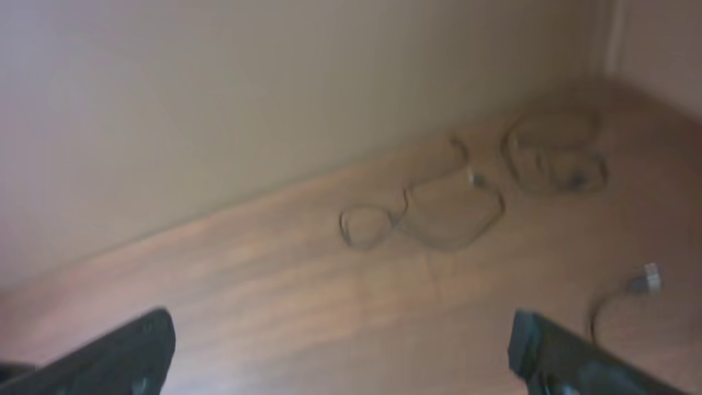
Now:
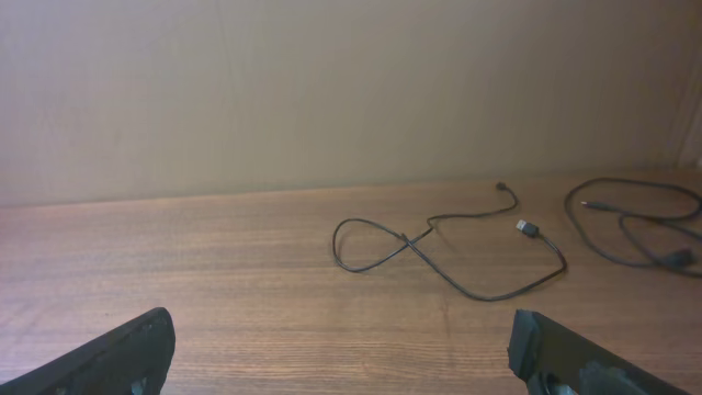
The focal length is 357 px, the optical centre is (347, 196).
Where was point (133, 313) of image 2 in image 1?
[225, 323]
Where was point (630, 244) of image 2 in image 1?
[546, 174]
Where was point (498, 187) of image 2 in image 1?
[451, 142]
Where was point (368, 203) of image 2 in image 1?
[355, 184]
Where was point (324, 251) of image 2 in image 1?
[337, 238]
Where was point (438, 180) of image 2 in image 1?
[403, 144]
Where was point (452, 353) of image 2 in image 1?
[438, 293]
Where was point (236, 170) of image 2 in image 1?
[240, 183]
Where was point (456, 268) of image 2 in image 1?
[431, 228]
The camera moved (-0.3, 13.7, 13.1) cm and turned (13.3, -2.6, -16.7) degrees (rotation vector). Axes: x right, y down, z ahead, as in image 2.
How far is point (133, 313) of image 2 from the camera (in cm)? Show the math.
Same point in image 1: (225, 323)
Lens distortion: small
Without the rotation = (225, 323) rotated by (-13.3, 2.6, 16.7) degrees = (184, 378)
Shift in y = 378 − 313 = 65 px
Pixels from centre = 378 − 196 = 182 px
Depth = (focal length × move down − pixels from centre × move ahead) / shift = (357 × 13.7 − 182 × 13.1) / 65 = (4890.9 − 2384.2) / 65 = 2506.7 / 65 = 38.6 cm
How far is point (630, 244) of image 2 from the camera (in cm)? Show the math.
Same point in image 1: (546, 174)
Lens distortion: small
Without the rotation = (546, 174) rotated by (-13.3, 2.6, 16.7) degrees = (560, 322)
Shift in y = 322 − 244 = 78 px
Pixels from centre = 322 − 196 = 126 px
Depth = (focal length × move down − pixels from centre × move ahead) / shift = (357 × 13.7 − 126 × 13.1) / 78 = (4890.9 − 1650.6) / 78 = 3240.3 / 78 = 41.5 cm
